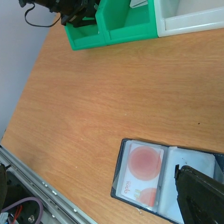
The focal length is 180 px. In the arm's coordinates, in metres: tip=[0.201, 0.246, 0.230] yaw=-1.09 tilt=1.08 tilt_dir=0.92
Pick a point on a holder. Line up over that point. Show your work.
Holder: pixel (195, 156)
Going straight down, the gripper lands at: (190, 193)
Error right in the image ≈ 0.019 m
Error up in the image ≈ 0.045 m
Image right, in the arm's axes = (cos(yaw), sin(yaw)) = (cos(-1.09), sin(-1.09)) = (0.462, -0.887)
Image up, in the arm's axes = (-sin(yaw), cos(yaw)) = (0.887, 0.462)
Move = error right × image right + error up × image up = 0.019 × (0.462, -0.887) + 0.045 × (0.887, 0.462) = (0.049, 0.004) m
New position = tip + move = (0.201, 0.246) + (0.049, 0.004) = (0.250, 0.250) m
Distance to move = √(0.049² + 0.004²) = 0.049 m
Already lined up (within 0.02 m)? 0.049 ≥ 0.02, so no
